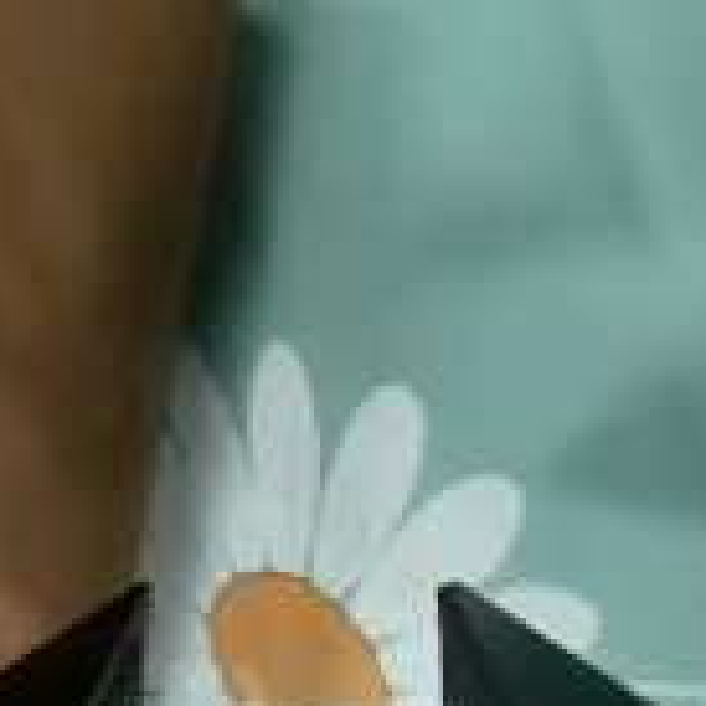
**Question:** The surface at (445, 110) is how far from the camera? Roughly is fine. Say it as you would aloud.
**Answer:** one hundred sixty-five millimetres

**Question:** Give me the depth of the surface at (188, 260). Roughly is fine. Say it as you would aloud.
**Answer:** one hundred ninety-eight millimetres

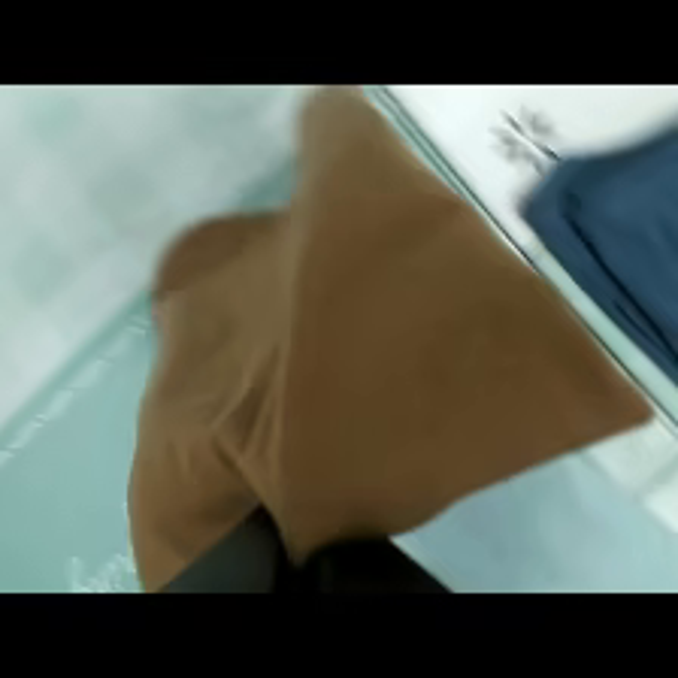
**Question:** The surface at (204, 107) is how far from the camera? Roughly is fine. Say it as you would aloud.
**Answer:** four hundred sixty-six millimetres

**Question:** Give me the depth of the surface at (234, 122). Roughly is fine. Say it as you would aloud.
**Answer:** four hundred sixty-four millimetres

